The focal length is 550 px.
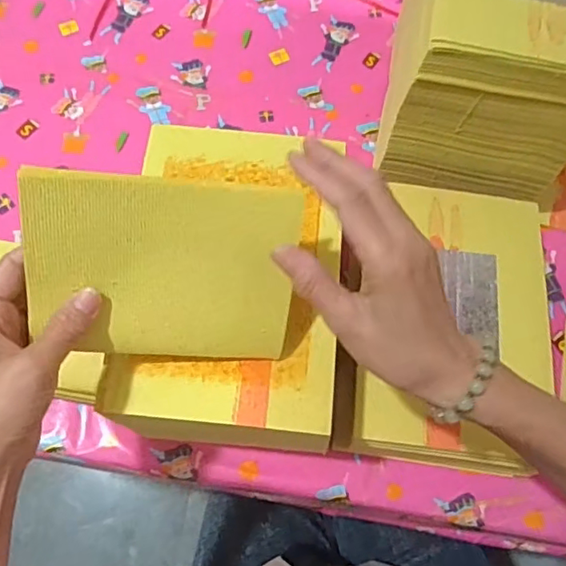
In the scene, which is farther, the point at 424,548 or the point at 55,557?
the point at 55,557

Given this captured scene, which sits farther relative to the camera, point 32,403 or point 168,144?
point 168,144

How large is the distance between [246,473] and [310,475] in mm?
55

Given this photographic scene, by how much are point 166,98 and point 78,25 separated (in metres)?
0.148

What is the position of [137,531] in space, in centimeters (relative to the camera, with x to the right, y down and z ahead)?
(-29.8, 50.8, 113.1)

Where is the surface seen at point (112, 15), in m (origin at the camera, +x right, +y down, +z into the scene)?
(-0.201, -0.315, 0.646)

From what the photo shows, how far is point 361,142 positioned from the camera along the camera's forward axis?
1.985 ft

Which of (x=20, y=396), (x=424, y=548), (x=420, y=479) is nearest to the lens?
(x=20, y=396)

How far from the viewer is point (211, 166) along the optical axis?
0.429 m

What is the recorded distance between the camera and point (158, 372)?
37.1 cm

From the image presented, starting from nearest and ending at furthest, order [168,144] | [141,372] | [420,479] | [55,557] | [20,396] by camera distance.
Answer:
[20,396], [141,372], [168,144], [420,479], [55,557]

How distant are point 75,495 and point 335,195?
3.499 ft

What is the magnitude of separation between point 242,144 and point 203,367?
0.182 m

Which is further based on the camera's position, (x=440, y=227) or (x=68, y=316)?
(x=440, y=227)

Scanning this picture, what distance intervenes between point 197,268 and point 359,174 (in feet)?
0.363

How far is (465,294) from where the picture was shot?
1.550 feet

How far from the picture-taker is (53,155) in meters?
0.572

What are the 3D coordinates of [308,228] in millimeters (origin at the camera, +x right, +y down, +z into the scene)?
(15, -33, 328)

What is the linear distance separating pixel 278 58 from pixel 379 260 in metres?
0.433

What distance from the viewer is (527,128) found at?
1.515ft

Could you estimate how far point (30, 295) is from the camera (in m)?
0.322

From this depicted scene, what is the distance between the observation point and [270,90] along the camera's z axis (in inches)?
24.58

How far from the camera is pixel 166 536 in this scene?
3.748ft
